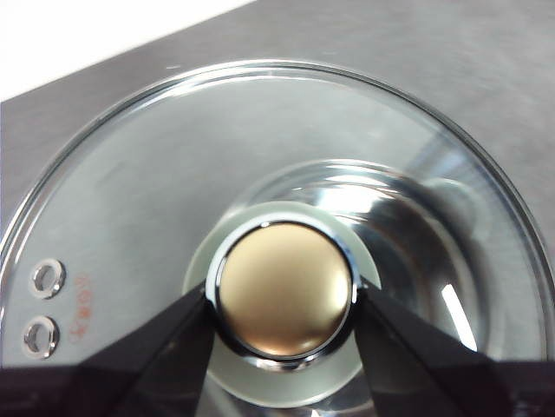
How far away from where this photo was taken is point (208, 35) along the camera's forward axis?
0.580 m

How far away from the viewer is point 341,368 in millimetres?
121

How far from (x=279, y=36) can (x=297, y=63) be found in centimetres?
42.3

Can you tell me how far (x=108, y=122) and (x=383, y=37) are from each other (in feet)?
1.661

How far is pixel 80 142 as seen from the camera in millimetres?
192

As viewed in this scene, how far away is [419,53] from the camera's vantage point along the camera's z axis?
23.04 inches

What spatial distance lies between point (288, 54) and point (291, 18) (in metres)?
0.067

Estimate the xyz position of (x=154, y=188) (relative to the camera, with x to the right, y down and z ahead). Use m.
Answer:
(-0.142, -0.023, 0.433)

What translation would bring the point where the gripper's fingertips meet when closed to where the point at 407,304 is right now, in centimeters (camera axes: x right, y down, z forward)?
(6.2, 2.1, 6.7)

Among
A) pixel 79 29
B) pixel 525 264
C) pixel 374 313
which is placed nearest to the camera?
pixel 374 313

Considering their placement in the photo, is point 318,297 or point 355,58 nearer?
point 318,297

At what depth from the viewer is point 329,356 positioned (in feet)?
0.353

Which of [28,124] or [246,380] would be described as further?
[28,124]

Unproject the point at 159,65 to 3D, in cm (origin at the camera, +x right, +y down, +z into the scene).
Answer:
(-17.4, -20.2, 55.7)

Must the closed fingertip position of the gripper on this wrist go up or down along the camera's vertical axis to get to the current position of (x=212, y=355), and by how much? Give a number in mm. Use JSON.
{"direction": "down", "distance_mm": 18}

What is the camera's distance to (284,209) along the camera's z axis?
0.124 m

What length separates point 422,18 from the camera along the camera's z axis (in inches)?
24.01

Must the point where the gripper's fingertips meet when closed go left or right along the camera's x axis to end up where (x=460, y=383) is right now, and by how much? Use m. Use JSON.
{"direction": "right", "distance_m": 0.029}

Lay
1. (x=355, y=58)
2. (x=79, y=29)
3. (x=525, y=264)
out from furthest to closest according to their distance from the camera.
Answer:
(x=355, y=58)
(x=79, y=29)
(x=525, y=264)

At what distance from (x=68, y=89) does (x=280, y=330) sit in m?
0.552

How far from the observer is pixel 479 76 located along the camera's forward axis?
576 millimetres

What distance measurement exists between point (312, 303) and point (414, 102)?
13.1 cm

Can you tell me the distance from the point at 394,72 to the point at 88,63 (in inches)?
16.76

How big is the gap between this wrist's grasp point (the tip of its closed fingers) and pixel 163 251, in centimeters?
35.5

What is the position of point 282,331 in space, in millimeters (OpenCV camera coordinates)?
(0, 32, 104)

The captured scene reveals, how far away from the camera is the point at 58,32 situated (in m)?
0.470
